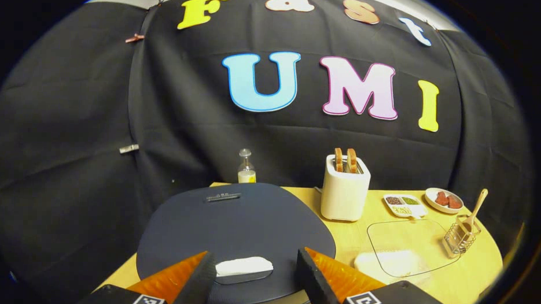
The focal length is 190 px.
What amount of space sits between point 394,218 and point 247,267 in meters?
0.54

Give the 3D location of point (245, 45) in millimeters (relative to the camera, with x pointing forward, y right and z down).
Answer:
(699, -97, -550)

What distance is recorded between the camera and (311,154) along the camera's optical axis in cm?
77.7

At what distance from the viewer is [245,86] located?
73.5 centimetres

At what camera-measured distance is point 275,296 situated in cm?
10.0

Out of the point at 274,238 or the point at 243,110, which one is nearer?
the point at 274,238

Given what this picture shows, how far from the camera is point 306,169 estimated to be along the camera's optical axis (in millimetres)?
790

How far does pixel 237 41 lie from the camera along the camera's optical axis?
696mm

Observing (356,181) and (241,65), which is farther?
(241,65)

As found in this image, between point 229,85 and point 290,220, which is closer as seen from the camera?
point 290,220

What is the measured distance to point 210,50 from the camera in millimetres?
710

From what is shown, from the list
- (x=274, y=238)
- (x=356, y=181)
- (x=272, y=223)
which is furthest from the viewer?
(x=356, y=181)

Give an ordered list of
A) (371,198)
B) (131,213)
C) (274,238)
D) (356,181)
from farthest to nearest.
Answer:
(131,213) > (371,198) > (356,181) > (274,238)

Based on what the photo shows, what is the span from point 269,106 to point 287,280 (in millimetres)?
714

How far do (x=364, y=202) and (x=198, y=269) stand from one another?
47.8 cm

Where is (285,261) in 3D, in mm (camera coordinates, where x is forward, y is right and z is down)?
(138, 16, 111)

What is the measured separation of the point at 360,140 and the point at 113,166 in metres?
1.13

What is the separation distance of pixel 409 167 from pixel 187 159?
110.1 centimetres

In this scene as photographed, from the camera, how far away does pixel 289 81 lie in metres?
0.72

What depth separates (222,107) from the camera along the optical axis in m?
0.76

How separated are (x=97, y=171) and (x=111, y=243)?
374 millimetres

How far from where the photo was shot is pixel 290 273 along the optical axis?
12.5cm

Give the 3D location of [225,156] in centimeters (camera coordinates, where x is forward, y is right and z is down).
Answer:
(78.5, -19.5, 1.9)
